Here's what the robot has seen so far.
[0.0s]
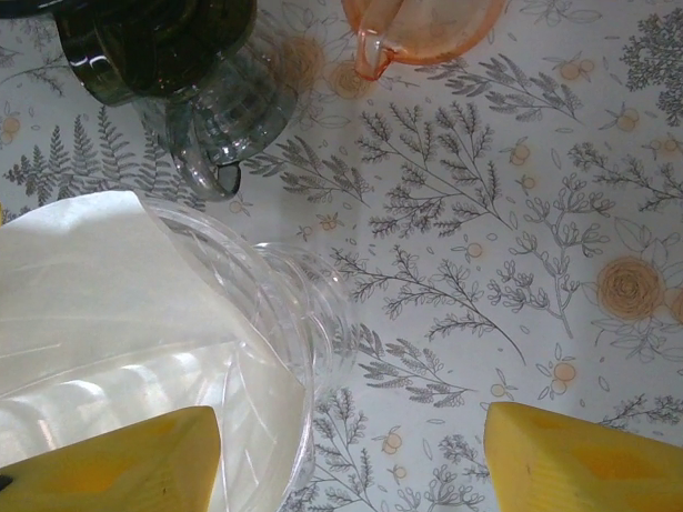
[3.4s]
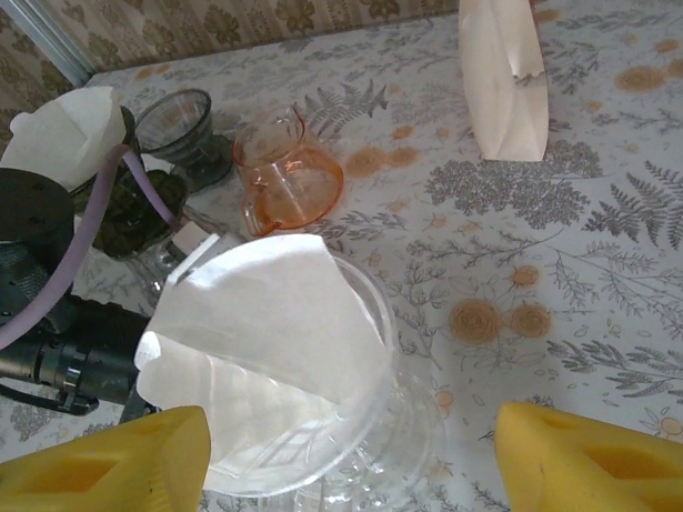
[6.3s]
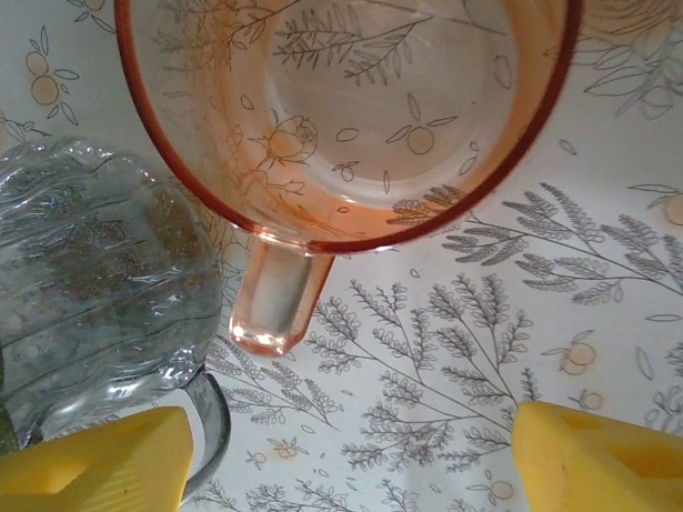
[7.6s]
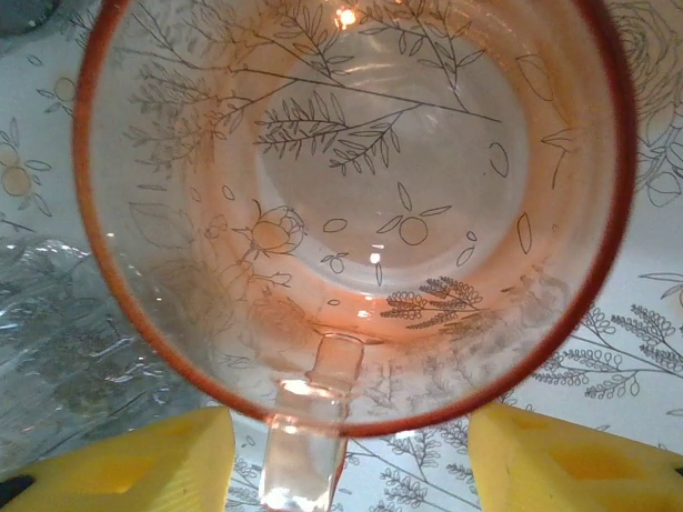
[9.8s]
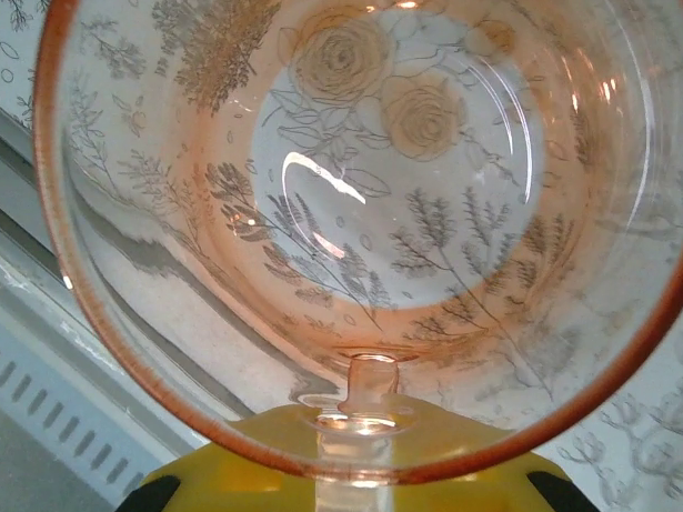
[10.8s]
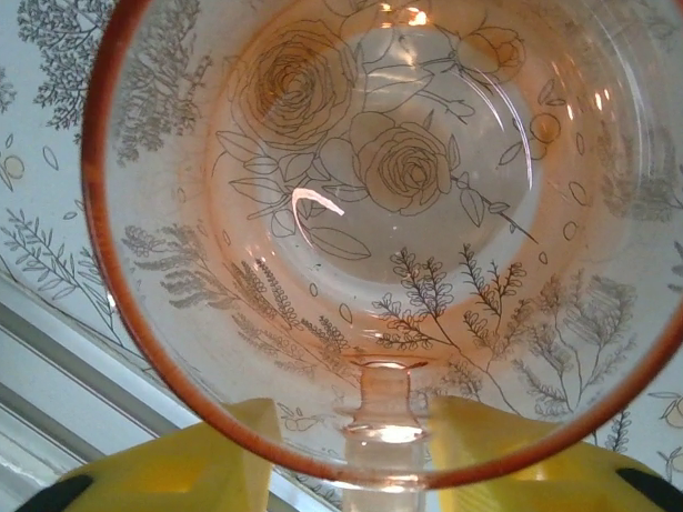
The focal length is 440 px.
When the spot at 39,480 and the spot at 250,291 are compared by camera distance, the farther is the spot at 39,480.
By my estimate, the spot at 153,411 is 6.3 inches from the camera.
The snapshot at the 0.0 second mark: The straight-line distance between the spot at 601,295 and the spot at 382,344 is 5.5 inches.
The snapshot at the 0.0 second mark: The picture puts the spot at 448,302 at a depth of 10.9 inches.
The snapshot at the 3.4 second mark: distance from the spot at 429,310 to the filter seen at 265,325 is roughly 8.6 inches
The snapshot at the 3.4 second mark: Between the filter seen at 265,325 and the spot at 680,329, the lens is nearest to the filter seen at 265,325.
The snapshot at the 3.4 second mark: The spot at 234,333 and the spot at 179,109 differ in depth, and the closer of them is the spot at 234,333.
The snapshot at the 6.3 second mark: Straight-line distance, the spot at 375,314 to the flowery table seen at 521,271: 2.2 inches.
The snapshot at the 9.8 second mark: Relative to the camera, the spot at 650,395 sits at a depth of 6.9 inches.
